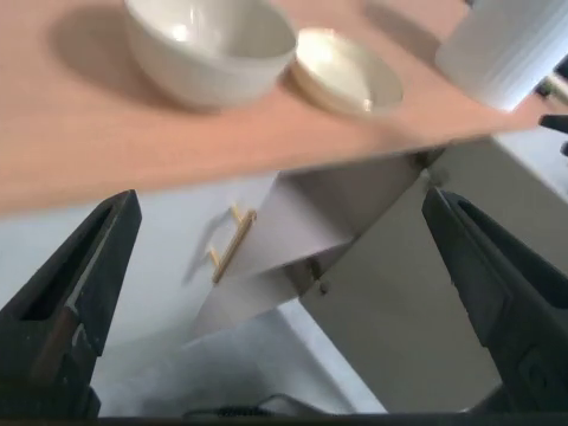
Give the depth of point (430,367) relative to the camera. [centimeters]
About 79.9 centimeters.
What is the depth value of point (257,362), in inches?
About 39.5 inches.
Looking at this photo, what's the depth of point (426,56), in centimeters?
About 66.3 centimeters.
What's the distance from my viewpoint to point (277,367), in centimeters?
About 102.7 centimeters.
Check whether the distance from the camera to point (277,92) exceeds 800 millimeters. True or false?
False.
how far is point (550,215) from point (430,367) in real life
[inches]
About 15.5 inches.
